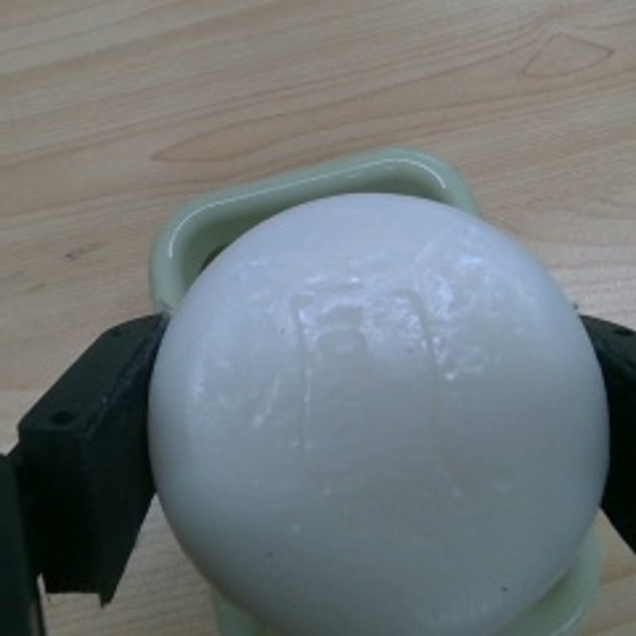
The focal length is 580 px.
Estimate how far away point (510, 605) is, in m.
0.071
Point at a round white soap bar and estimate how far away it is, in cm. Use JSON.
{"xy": [377, 398], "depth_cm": 7.1}
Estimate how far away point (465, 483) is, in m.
0.071
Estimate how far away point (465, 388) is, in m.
0.072
